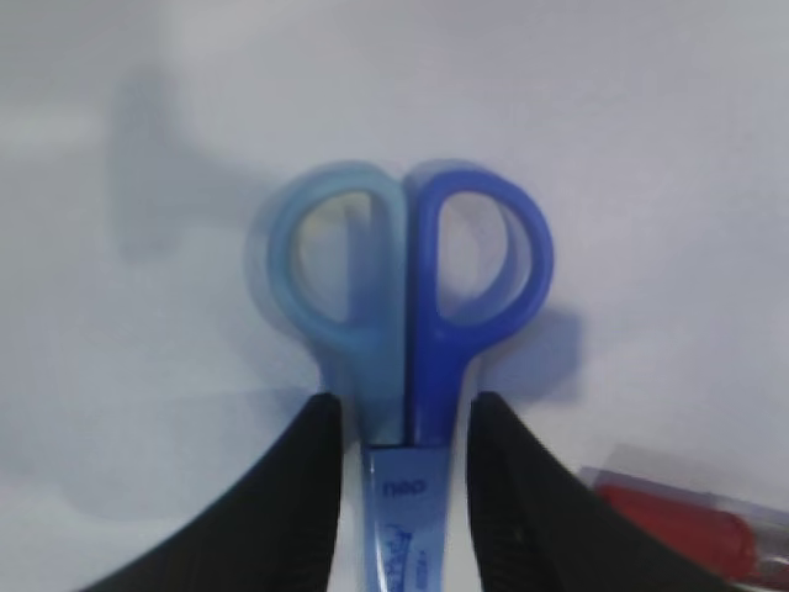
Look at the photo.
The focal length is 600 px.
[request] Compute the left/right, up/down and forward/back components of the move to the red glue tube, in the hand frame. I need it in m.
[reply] Should be 0.070 meters right, 0.026 meters down and 0.002 meters back.
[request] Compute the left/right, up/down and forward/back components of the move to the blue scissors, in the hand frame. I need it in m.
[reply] Should be 0.000 meters right, 0.018 meters up and 0.000 meters back.
